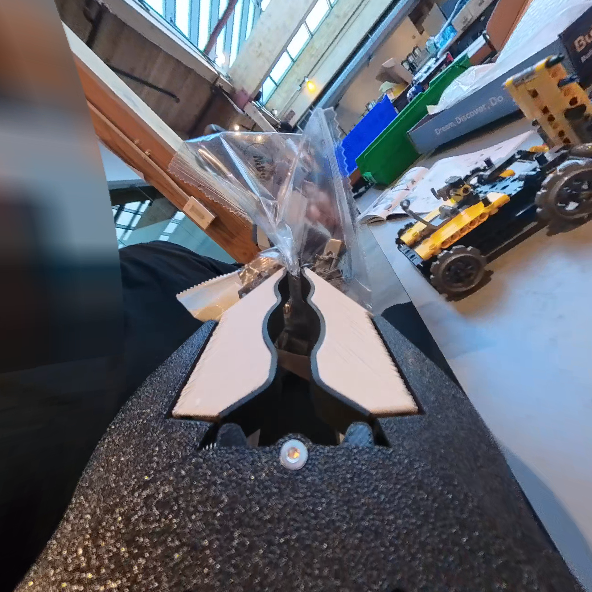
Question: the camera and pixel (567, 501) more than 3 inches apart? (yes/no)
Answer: Yes.

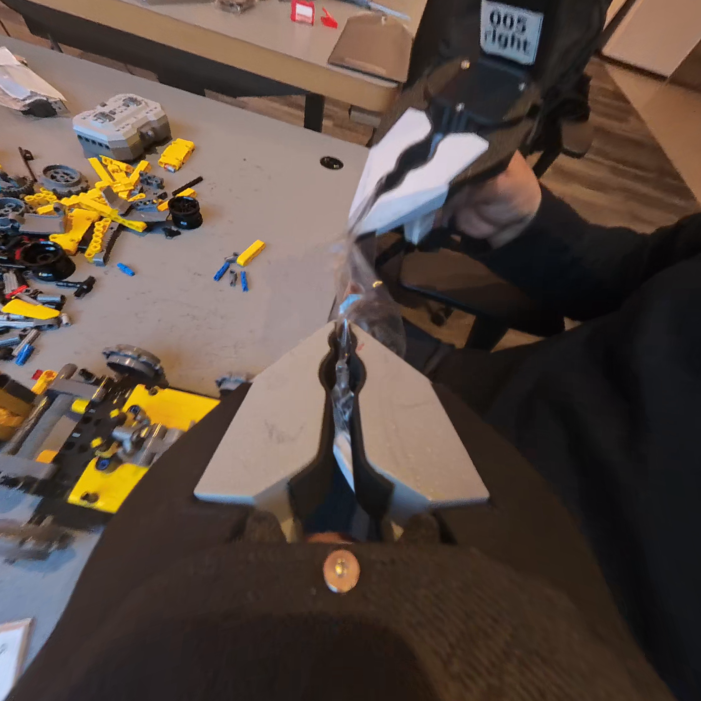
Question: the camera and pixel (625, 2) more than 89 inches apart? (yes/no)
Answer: Yes.

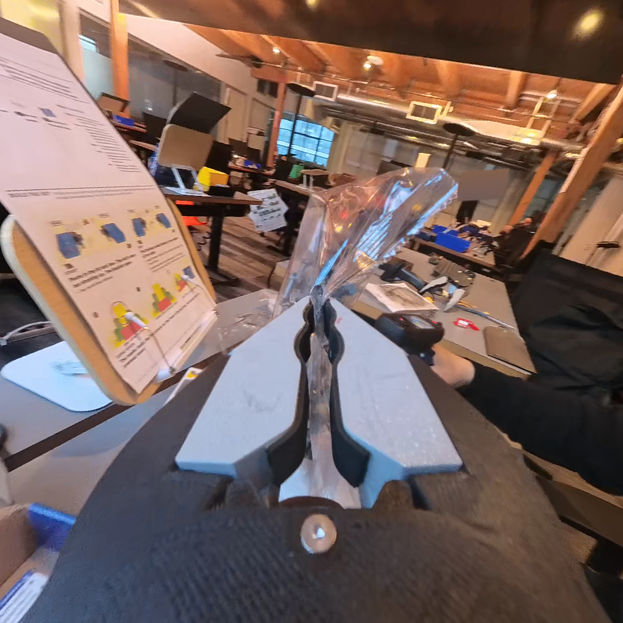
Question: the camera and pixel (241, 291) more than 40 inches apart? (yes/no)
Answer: Yes.

